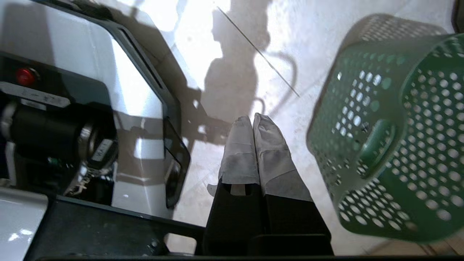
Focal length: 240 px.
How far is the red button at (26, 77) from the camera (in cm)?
36.6
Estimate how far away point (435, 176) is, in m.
0.52
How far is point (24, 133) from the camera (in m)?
0.43
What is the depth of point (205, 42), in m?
0.61
